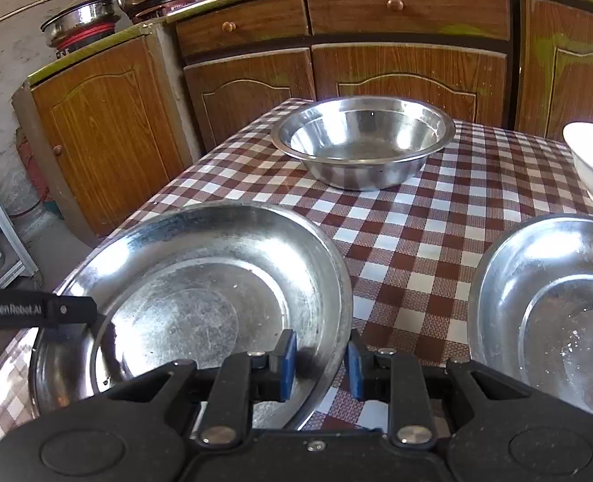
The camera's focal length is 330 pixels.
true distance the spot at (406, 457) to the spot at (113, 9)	53.1 inches
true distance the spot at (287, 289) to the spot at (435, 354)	3.5 inches
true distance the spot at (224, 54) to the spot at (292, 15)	8.0 inches
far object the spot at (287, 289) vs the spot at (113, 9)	The spot at (113, 9)
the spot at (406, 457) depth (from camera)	1.9 inches
